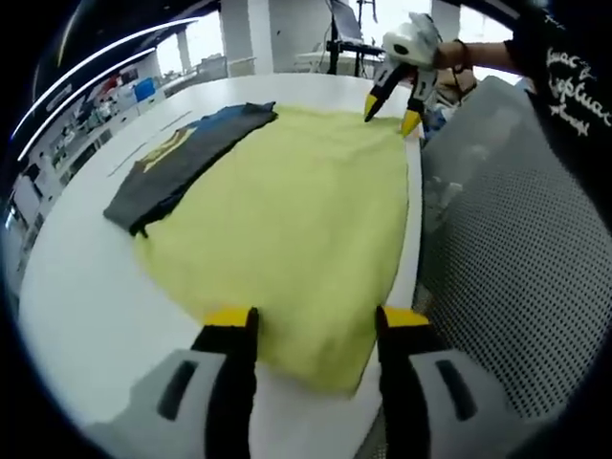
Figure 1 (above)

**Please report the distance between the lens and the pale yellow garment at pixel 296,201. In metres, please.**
0.187m.

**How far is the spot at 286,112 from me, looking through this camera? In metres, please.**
0.324m.

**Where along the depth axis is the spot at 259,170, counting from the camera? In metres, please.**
0.218m.

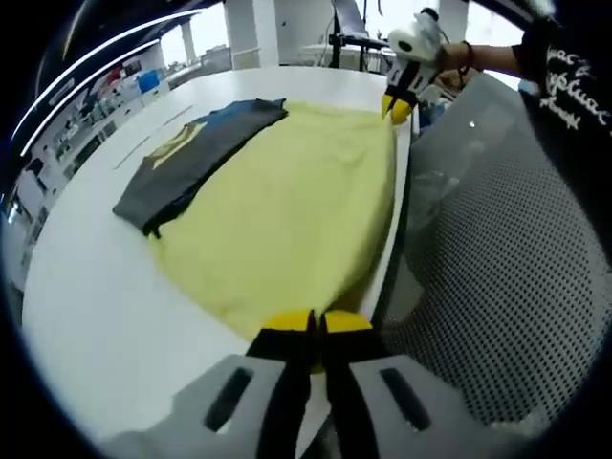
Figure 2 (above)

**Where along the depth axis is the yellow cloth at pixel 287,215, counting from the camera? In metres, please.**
0.184m.

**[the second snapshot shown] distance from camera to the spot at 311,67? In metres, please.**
0.612m.

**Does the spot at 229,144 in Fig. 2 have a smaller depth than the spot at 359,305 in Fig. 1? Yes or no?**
No.

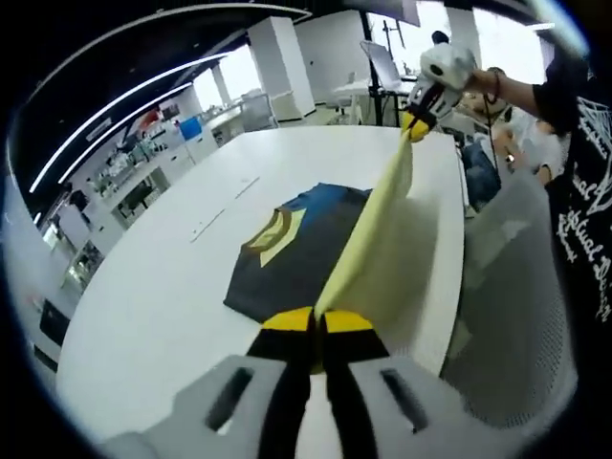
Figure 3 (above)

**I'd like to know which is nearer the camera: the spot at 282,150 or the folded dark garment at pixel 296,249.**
The folded dark garment at pixel 296,249.

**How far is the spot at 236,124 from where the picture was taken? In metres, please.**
2.796m.

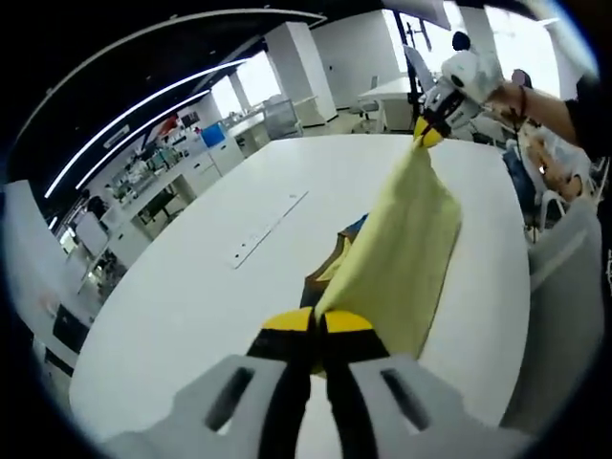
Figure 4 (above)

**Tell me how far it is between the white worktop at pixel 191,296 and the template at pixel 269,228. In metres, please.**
0.266m.

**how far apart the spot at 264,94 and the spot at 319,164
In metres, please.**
5.858m.

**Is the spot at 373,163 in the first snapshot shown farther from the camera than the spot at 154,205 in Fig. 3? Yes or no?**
No.

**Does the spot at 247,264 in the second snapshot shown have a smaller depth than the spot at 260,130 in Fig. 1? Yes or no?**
Yes.

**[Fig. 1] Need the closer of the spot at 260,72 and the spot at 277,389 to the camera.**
The spot at 277,389.

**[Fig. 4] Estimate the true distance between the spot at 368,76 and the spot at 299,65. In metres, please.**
1.667m.

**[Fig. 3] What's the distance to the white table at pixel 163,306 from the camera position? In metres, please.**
0.329m.

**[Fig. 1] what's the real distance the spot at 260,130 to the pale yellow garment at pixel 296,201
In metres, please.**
0.173m.

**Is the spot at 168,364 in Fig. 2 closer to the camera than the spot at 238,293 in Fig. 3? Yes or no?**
Yes.

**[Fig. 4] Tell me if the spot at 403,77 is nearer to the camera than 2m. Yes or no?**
No.

